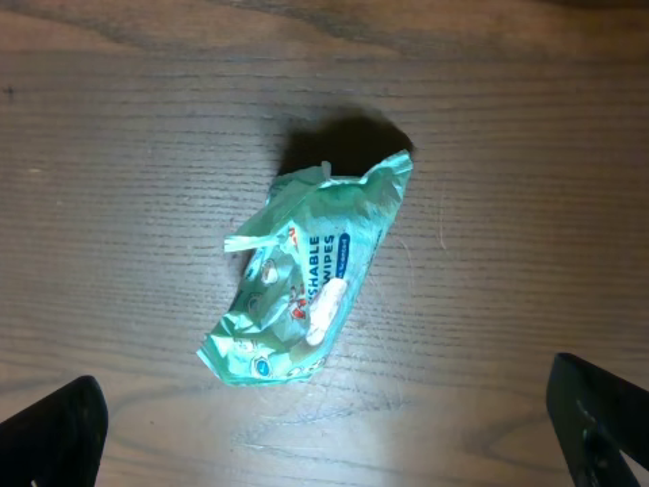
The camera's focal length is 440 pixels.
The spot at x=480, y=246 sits 0.204 metres from the camera.
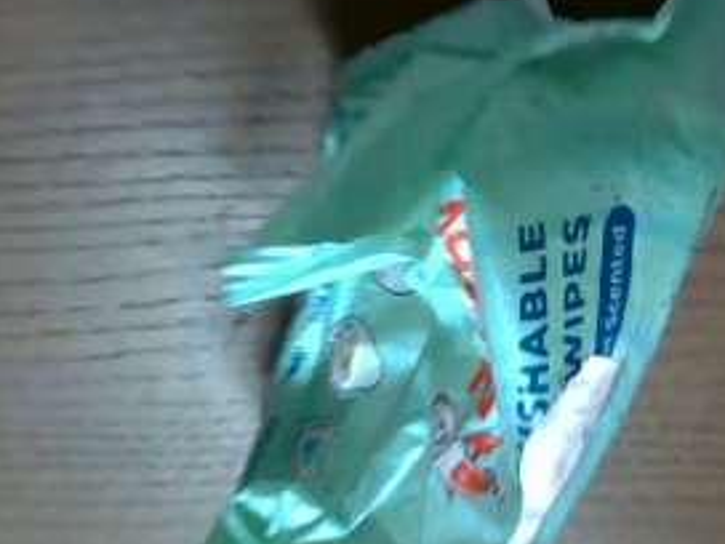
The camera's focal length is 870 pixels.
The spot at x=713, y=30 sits 0.104 metres from the camera.
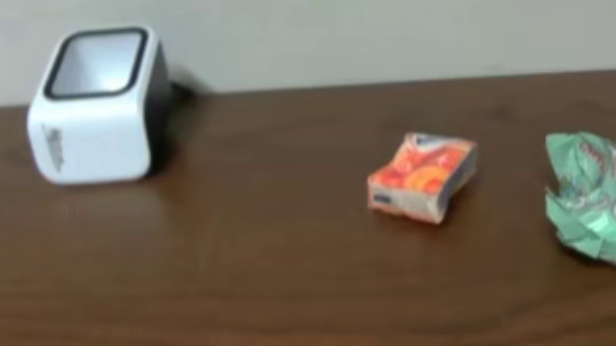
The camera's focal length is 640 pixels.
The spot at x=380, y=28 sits 0.593 metres from the camera.
